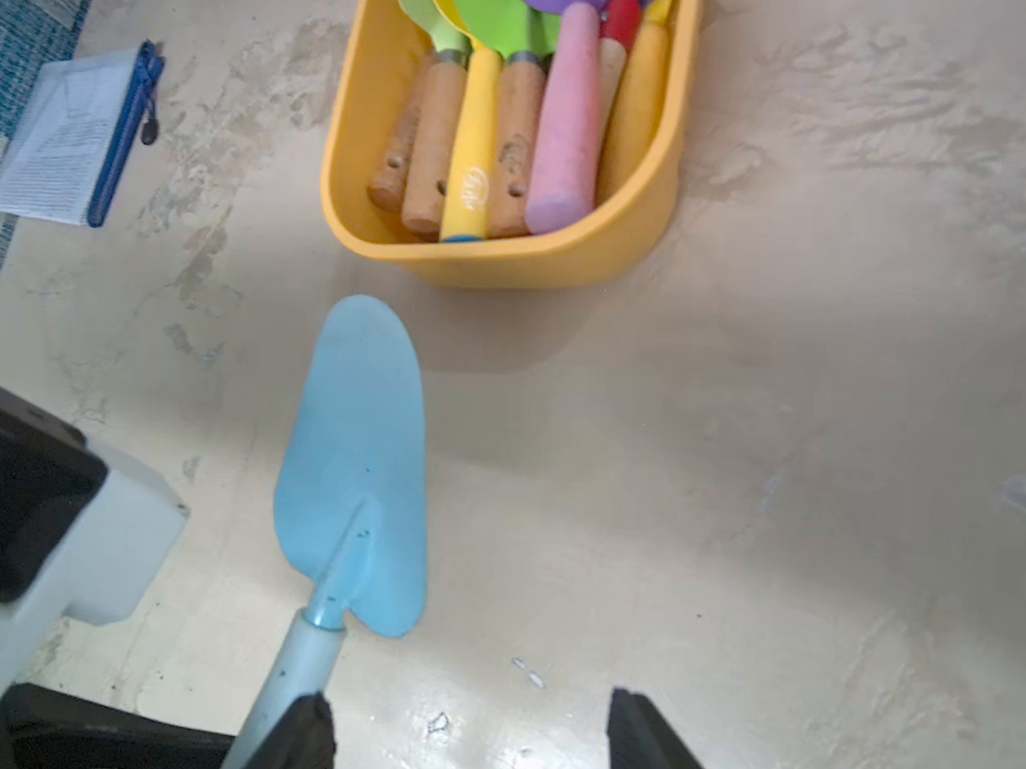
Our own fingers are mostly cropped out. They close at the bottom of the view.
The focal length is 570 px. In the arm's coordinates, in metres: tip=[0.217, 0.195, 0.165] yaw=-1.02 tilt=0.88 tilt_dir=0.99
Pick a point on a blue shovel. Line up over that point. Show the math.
Blue shovel: pixel (348, 499)
Spot straight below the gripper: (644, 661)
Error right in the picture ≈ -0.078 m
Error up in the picture ≈ 0.051 m
Picture right, in the arm's axes = (cos(yaw), sin(yaw)) = (cos(-1.02), sin(-1.02)) = (0.523, -0.852)
Picture up, in the arm's axes = (-sin(yaw), cos(yaw)) = (0.852, 0.523)
Move = error right · picture right + error up · picture up = -0.078 · (0.523, -0.852) + 0.051 · (0.852, 0.523) = (0.003, 0.093) m
New position = tip + move = (0.217, 0.195) + (0.003, 0.093) = (0.220, 0.288) m
Length of the move = √(0.003² + 0.093²) = 0.093 m
Lined up before the move (within 0.02 m)? 0.093 ≥ 0.02, so no
